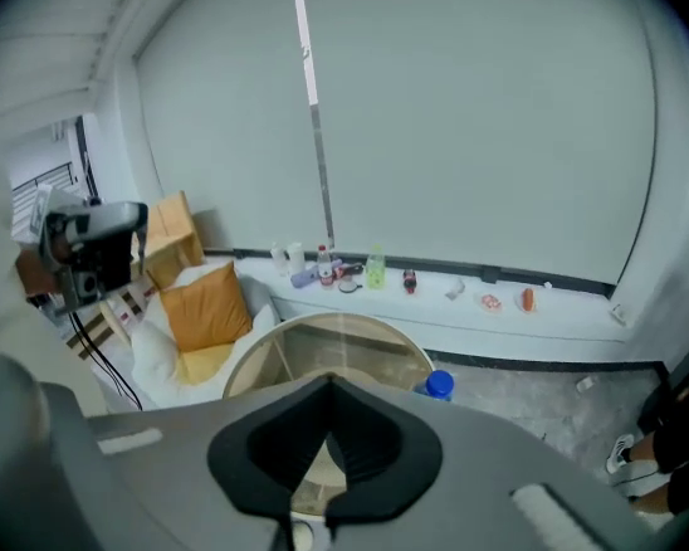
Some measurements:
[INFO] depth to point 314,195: 36.0 inches.
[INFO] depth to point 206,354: 32.2 inches.
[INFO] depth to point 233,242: 50.1 inches.
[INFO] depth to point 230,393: 18.0 inches.
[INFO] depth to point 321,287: 38.0 inches.
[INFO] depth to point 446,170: 26.7 inches.
